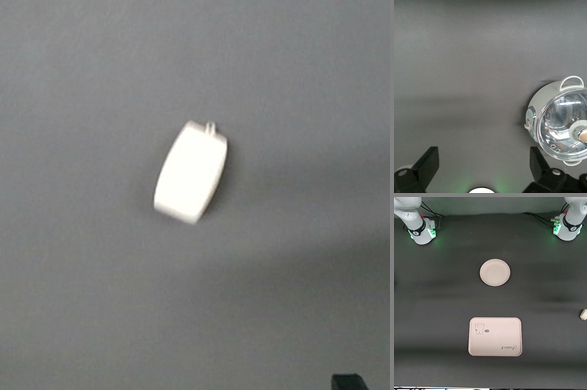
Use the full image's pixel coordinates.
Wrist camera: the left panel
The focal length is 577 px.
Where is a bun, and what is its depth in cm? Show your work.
Position in the image: (195, 172)
Edges: (165, 159), (221, 182)
Apparent size = sqrt((221 - 165)^2 + (182 - 159)^2) = 61 px
Physical size: about 4.2 cm
Distance from the camera = focal length * physical size / apparent size = 577 * 4.2 / 61 = 39.7 cm
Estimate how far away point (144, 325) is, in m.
0.451
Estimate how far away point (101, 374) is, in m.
0.462
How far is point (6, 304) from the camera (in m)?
0.453
